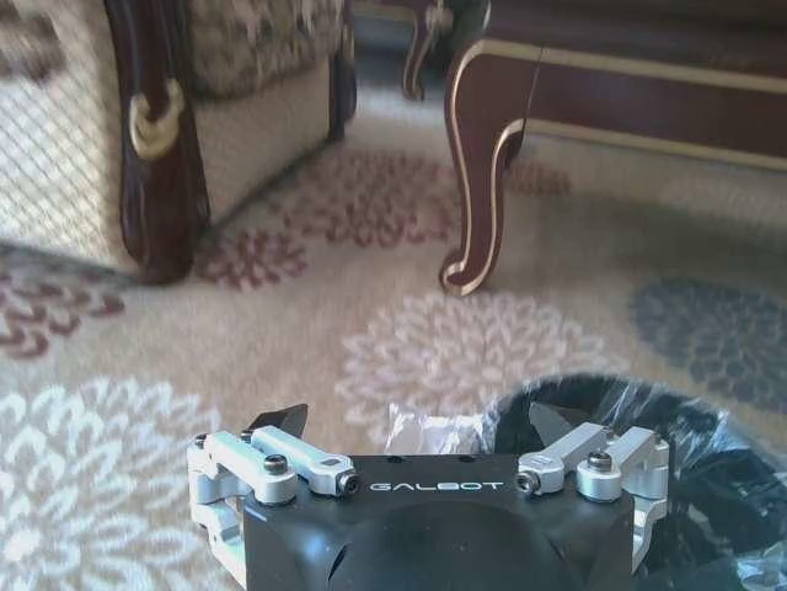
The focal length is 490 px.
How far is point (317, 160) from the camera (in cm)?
136.2
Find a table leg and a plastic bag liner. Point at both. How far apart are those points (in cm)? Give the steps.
Table leg: at (490, 85), depth ≈ 67.8 cm
Plastic bag liner: at (715, 474), depth ≈ 33.3 cm
Gap in the image plane ≈ 43.3 cm
Depth gap = 67.8 - 33.3 = 34.5 cm
Total distance = √(gap in the image plane² + depth gap²) = √(43.3² + 34.5²) = 55.4 cm
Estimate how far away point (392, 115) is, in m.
1.790
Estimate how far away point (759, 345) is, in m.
0.837
